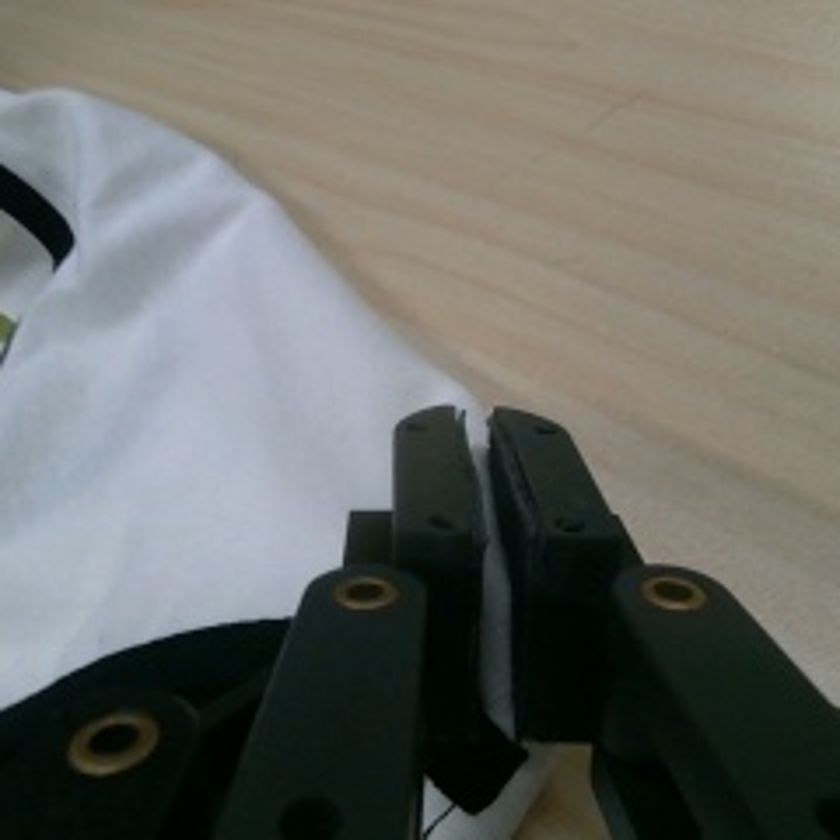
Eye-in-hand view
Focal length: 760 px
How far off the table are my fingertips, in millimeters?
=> 20
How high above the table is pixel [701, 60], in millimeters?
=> 0
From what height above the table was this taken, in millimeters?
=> 119
